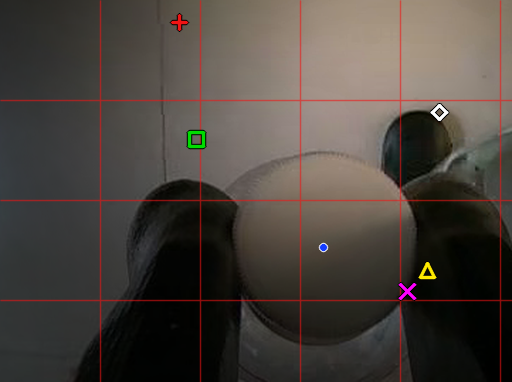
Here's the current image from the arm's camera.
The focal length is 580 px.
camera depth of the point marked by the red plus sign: 65.5 cm
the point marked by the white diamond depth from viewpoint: 61.4 cm
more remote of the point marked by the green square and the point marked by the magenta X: the point marked by the green square
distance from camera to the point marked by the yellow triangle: 8.0 cm
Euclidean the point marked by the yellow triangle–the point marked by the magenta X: 0.8 cm
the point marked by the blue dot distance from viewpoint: 8.4 cm
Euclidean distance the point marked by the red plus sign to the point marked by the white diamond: 30.7 cm
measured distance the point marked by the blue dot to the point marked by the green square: 60.7 cm
